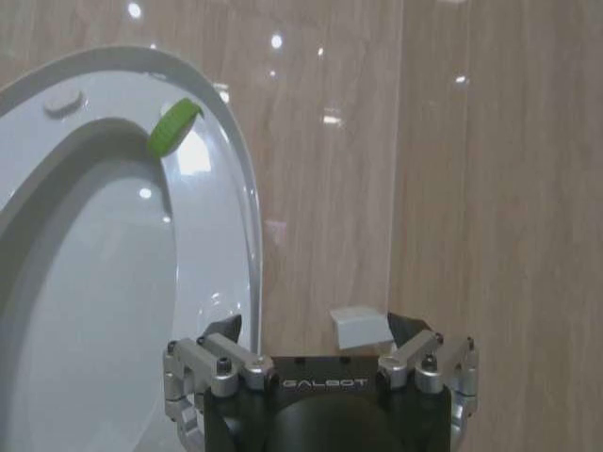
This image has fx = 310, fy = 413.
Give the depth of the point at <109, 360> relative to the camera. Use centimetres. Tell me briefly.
The point at <109, 360> sits 37.9 cm from the camera.
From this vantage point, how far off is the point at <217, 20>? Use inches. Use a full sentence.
In this image, the depth of the point at <217, 20> is roughly 27.5 in.
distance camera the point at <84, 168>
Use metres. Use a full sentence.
From the viewpoint of this photo, the point at <84, 168> is 0.405 m away.
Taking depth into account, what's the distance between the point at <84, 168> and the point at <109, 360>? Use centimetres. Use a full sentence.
Taking depth into account, the point at <84, 168> and the point at <109, 360> are 19.2 cm apart.
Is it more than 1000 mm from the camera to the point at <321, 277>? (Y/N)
N.
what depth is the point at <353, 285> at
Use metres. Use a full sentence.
Seen from the camera, the point at <353, 285> lies at a depth of 0.693 m.
